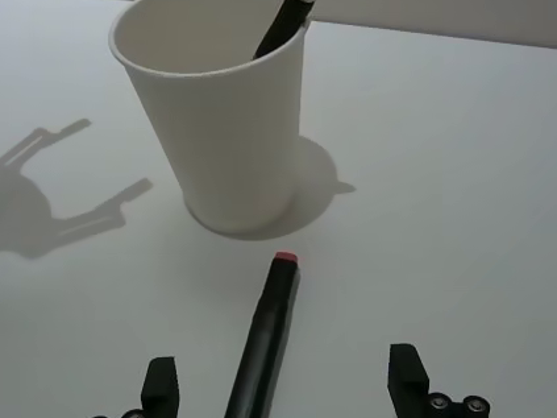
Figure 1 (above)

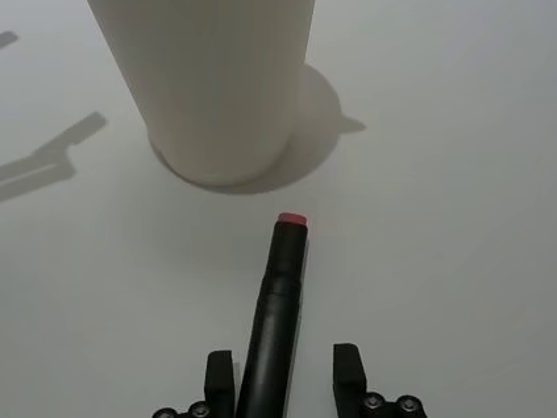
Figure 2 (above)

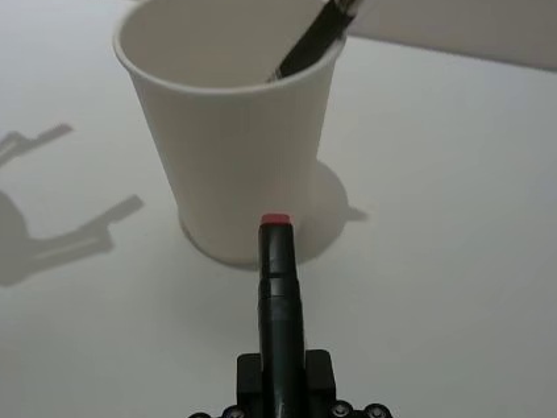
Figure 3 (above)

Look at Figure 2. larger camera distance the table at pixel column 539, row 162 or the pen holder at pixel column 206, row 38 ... the table
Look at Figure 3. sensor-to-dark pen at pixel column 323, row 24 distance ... 18 cm
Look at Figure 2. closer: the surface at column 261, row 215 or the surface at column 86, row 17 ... the surface at column 261, row 215
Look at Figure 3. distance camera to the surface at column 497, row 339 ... 24 cm
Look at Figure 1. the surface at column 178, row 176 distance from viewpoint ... 28 cm
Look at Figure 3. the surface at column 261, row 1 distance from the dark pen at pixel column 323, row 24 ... 6 cm
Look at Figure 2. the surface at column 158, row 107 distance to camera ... 19 cm
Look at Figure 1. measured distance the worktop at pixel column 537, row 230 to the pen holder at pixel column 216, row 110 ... 19 cm
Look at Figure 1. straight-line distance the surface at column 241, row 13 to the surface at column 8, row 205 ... 19 cm
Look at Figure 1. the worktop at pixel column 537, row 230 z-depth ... 28 cm
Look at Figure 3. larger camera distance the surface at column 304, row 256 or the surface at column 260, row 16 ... the surface at column 304, row 256
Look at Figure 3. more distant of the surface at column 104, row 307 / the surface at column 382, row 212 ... the surface at column 382, row 212
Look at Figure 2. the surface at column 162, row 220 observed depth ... 22 cm
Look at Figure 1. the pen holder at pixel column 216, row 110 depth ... 22 cm
